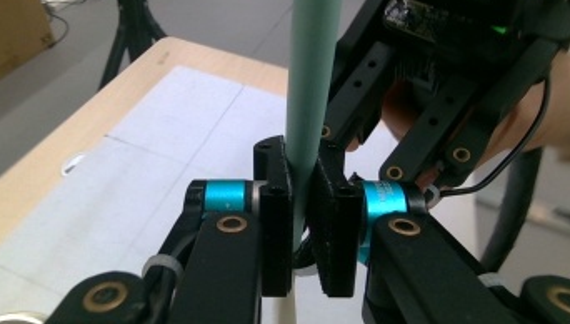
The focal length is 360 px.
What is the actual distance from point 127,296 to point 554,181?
1.747 meters

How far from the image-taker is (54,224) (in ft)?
1.291

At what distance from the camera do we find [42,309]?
13.24 inches

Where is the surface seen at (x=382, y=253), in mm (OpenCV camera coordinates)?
(18, 16, 68)

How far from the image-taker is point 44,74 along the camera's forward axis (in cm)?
149.3

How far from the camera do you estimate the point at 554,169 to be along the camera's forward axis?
1493 mm

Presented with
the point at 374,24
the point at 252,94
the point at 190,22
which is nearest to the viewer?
the point at 374,24

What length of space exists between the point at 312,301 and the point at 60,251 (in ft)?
0.897

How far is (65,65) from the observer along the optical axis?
1552 millimetres

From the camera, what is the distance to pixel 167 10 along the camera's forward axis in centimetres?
194.9

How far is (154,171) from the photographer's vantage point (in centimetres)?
46.2

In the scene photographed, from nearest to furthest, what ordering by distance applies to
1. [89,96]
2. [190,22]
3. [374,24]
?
[374,24] → [89,96] → [190,22]

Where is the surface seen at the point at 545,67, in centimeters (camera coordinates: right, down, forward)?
(9.1, -3.3, 13.1)

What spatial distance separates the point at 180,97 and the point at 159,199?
0.195 meters

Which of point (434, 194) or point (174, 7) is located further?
point (174, 7)

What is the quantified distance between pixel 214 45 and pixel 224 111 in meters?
1.334

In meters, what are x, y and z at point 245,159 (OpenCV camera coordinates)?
(-0.055, -0.004, 0.496)

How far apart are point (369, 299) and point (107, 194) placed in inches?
16.63

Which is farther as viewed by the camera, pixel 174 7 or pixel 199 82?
pixel 174 7

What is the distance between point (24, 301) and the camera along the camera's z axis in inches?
13.31

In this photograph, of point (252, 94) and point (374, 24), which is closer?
point (374, 24)

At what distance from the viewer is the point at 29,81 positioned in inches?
57.28

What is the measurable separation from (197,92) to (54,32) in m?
1.608
